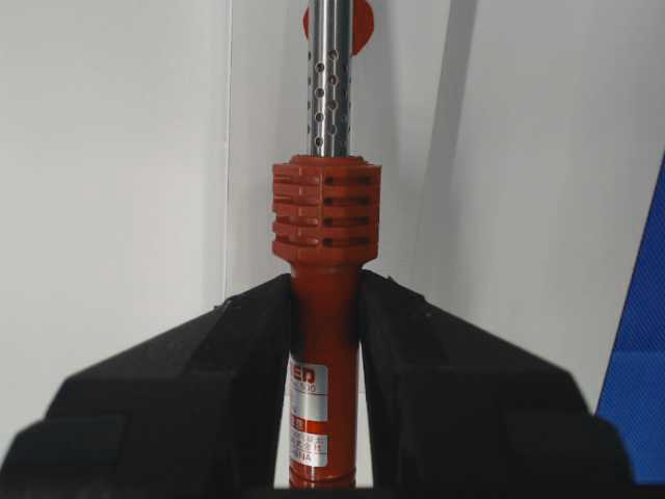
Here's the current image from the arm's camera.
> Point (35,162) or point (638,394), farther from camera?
point (638,394)
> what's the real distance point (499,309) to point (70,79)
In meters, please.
0.160
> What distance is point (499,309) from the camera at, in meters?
0.244
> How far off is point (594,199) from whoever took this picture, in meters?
0.232
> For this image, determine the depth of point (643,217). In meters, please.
0.238
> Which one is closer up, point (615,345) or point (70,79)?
point (70,79)
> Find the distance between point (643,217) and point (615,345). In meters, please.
0.053
